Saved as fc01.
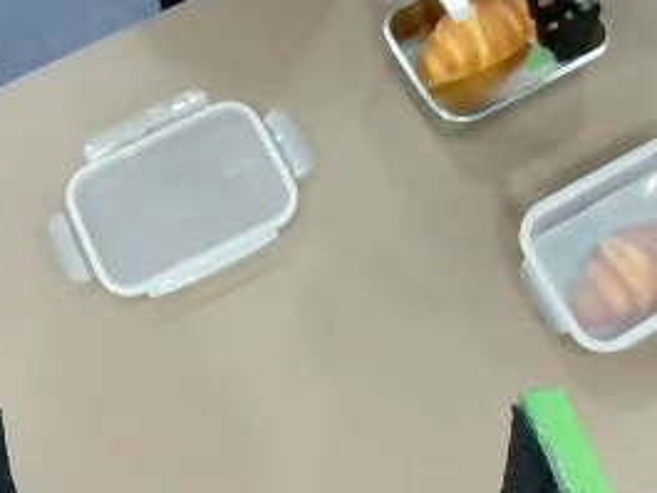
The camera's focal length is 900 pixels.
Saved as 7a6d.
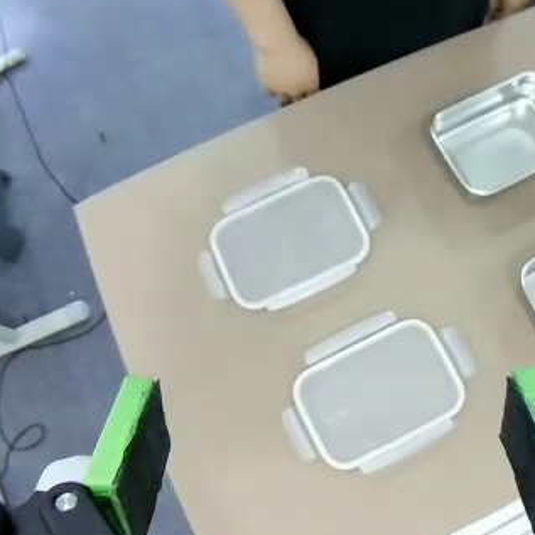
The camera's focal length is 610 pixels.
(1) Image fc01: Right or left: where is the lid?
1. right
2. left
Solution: 2
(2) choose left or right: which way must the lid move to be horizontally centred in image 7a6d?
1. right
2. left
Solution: 2
